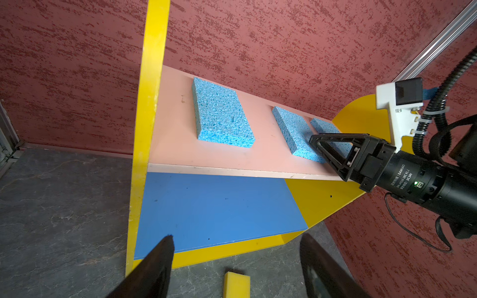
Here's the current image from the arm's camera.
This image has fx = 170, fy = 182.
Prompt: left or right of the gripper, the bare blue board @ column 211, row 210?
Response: left

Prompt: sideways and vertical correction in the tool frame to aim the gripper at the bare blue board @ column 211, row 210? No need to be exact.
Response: 7 cm to the left, 25 cm down

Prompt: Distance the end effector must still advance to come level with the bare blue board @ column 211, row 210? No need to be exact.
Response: 26 cm

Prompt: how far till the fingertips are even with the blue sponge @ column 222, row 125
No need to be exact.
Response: 14 cm

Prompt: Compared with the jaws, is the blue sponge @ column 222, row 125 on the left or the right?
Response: left

